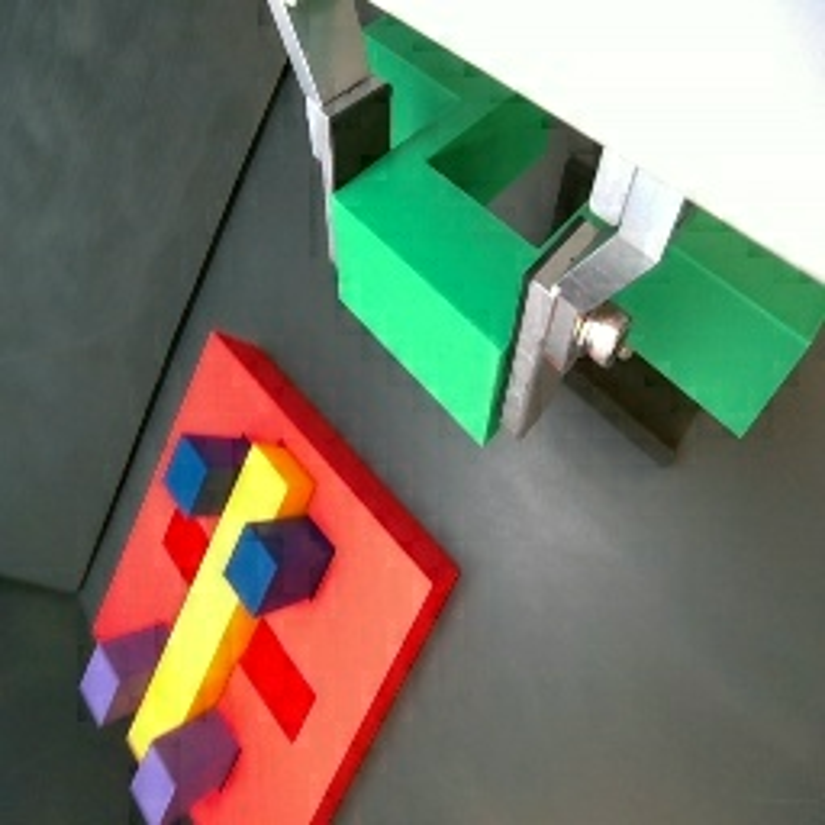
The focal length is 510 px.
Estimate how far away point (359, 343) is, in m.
0.40
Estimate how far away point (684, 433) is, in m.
0.29
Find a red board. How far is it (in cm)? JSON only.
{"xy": [385, 588], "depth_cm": 31.8}
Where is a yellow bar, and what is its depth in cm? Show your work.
Position in the image: (214, 633)
Edge pixels: (187, 594), (252, 622)
Size in the image = √((252 - 187)² + (622 - 594)²) = 71 px
True size ≈ 4.7 cm
Depth = focal length × true size / size in the image = 510 × 4.7 / 71 = 33.8 cm
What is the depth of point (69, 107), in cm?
41.0
